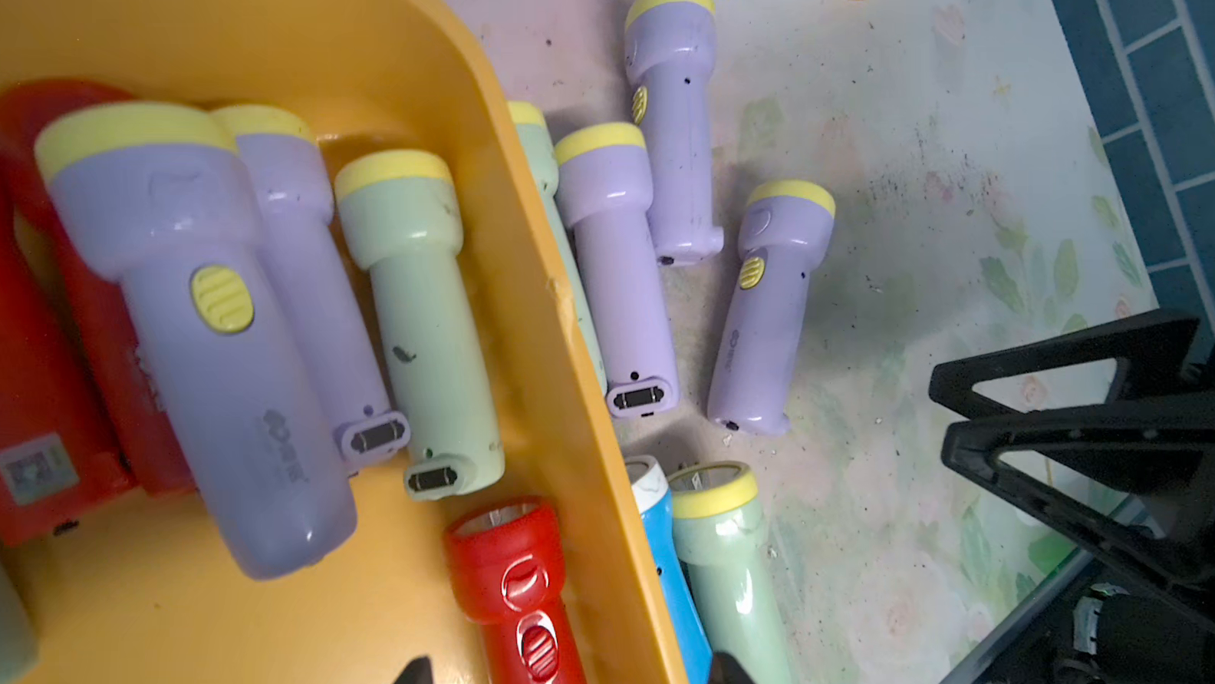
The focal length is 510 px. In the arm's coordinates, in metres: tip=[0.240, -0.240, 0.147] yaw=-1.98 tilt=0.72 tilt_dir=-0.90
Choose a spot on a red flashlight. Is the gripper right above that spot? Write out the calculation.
Red flashlight: at (528, 609)
Spot straight below the gripper: (469, 562)
Offset right in the picture ≈ 0.021 m
Offset up in the picture ≈ -0.016 m
Picture right, in the arm's axes = (cos(yaw), sin(yaw)) = (cos(-1.98), sin(-1.98)) = (-0.398, -0.917)
Picture up, in the arm's axes = (-sin(yaw), cos(yaw)) = (0.917, -0.398)
Move = offset right × picture right + offset up × picture up = 0.021 × (-0.398, -0.917) + (-0.016) × (0.917, -0.398) = (-0.023, -0.013) m
Target = tip + move = (0.240, -0.240) + (-0.023, -0.013) = (0.217, -0.253) m
Length of the move = √((-0.023)² + (-0.013)²) = 0.026 m
Lined up (within 0.02 m)? 0.026 ≥ 0.02, so no
